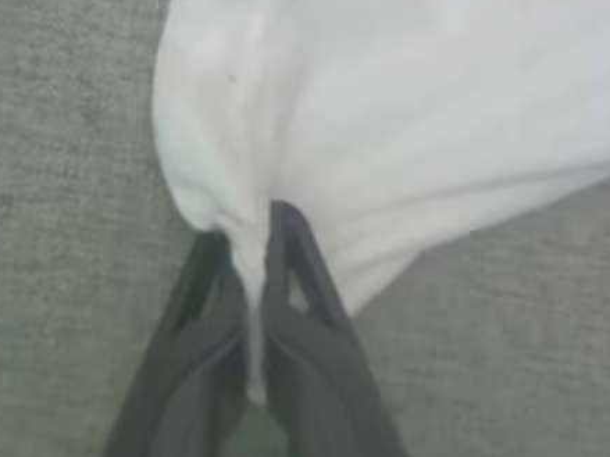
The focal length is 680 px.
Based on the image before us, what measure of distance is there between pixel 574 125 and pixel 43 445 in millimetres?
98

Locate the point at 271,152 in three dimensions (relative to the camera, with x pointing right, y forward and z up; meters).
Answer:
(-0.005, 0.106, 0.012)

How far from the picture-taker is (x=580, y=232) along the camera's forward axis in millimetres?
119

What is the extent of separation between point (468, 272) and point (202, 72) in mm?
54

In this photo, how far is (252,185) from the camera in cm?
10.2

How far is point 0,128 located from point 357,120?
0.06m

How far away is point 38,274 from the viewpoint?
0.327 feet

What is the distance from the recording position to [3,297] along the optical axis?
0.10 meters

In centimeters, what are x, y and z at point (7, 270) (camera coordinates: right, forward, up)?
(-4.3, 9.9, -0.6)

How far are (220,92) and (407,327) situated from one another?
0.05 meters

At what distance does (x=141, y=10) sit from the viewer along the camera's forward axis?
107 mm

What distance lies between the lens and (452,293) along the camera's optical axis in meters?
0.11

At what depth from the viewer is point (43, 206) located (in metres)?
0.10

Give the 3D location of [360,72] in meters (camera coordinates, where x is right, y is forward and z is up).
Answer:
(0.009, 0.111, 0.026)

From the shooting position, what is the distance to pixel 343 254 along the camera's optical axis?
4.29 inches

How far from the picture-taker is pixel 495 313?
115 millimetres

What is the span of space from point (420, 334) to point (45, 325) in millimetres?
58

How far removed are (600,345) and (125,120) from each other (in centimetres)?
8.7
